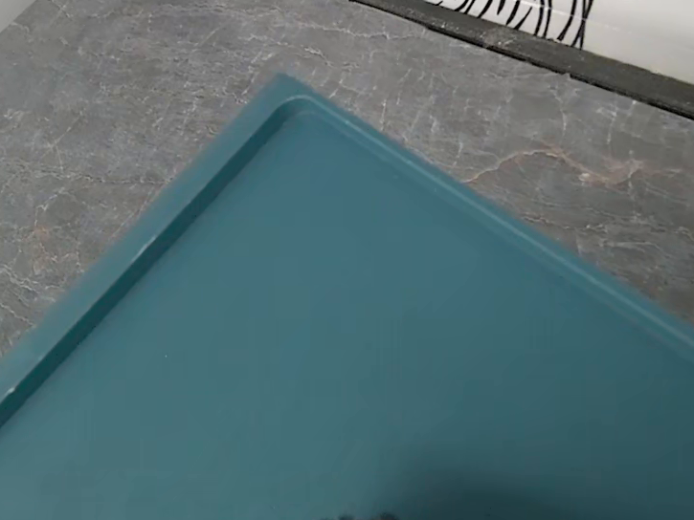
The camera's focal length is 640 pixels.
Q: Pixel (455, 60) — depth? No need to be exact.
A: 0.45 meters
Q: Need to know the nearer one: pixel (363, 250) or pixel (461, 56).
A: pixel (363, 250)
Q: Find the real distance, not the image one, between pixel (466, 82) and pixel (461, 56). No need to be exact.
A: 0.02 meters
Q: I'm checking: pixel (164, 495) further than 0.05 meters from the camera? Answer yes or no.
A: yes
